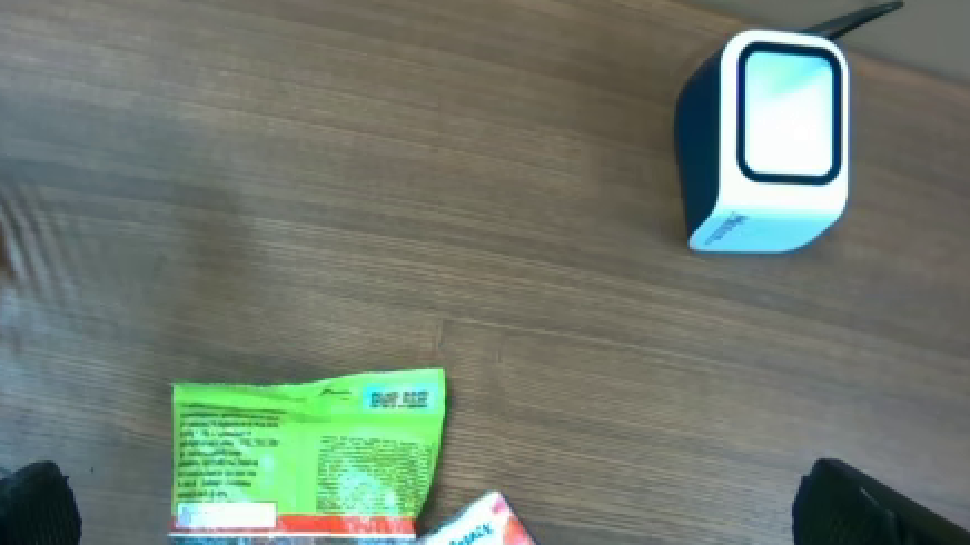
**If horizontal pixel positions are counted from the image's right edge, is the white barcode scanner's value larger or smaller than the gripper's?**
smaller

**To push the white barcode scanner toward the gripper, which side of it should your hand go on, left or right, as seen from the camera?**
right

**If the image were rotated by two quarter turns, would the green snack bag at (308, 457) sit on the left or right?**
right

